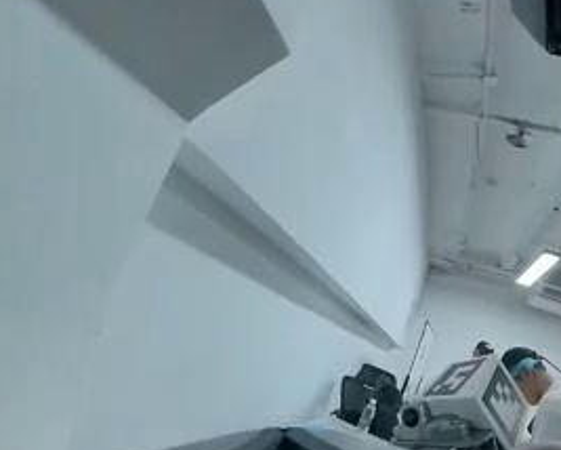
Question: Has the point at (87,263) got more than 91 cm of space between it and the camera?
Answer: no

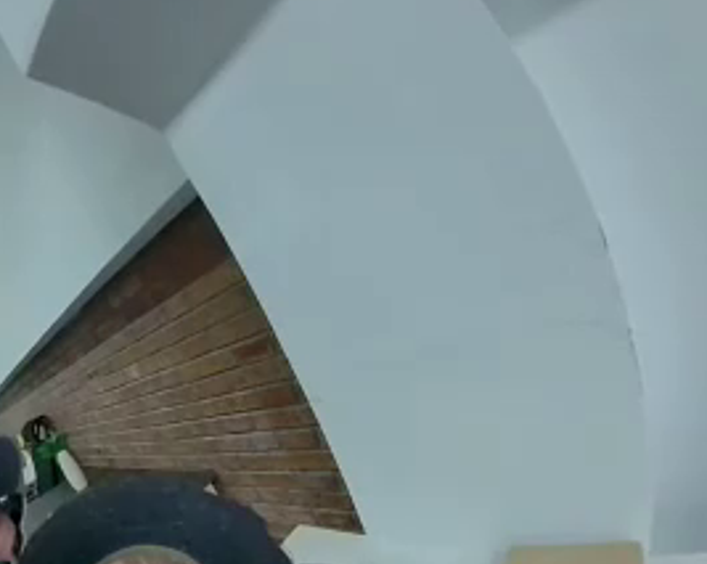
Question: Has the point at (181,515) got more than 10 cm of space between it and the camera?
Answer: no

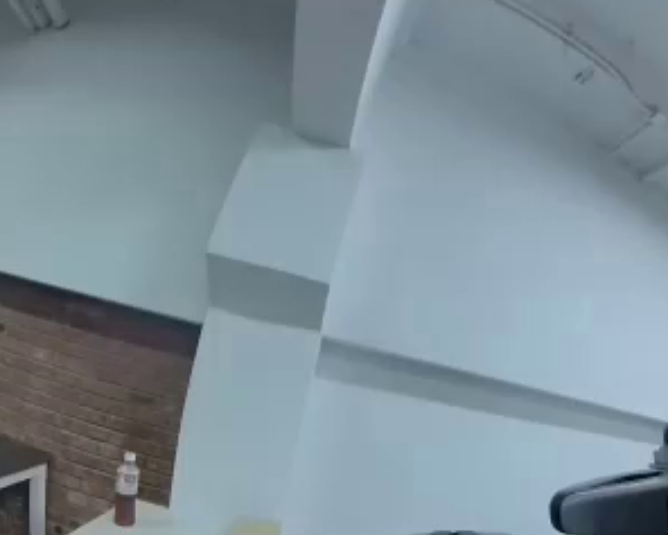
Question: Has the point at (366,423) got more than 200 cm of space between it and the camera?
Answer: no

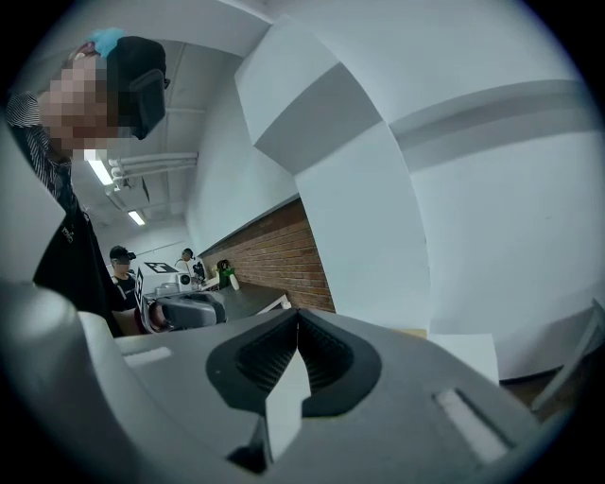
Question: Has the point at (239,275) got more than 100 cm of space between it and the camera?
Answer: yes

